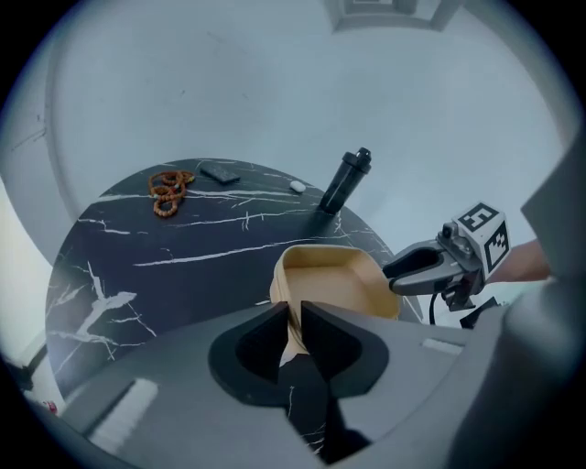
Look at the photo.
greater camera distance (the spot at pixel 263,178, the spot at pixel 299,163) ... spot at pixel 299,163
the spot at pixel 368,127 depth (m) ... 0.521
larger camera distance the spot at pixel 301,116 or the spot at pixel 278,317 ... spot at pixel 301,116
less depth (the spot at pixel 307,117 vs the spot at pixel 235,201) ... spot at pixel 235,201
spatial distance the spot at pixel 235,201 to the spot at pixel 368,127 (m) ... 0.704
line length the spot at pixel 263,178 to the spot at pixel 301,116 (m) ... 0.492
